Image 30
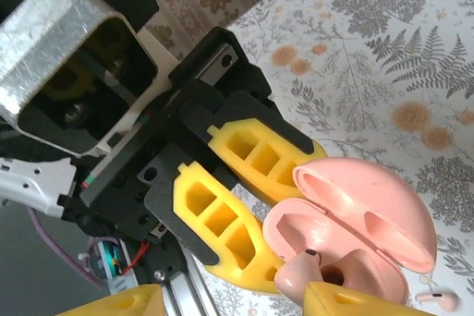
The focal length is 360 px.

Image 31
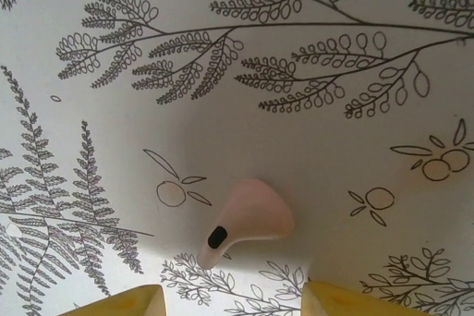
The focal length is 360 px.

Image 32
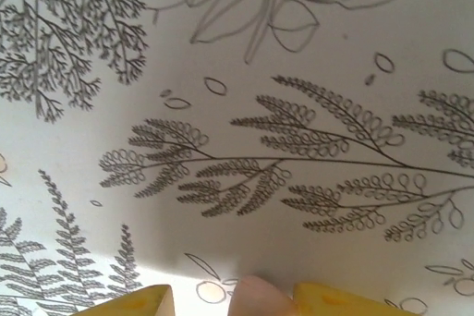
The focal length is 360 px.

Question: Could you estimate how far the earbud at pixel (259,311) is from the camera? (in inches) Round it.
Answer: 4 in

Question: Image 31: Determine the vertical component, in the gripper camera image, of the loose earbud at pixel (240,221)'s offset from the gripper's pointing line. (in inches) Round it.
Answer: up: 1 in

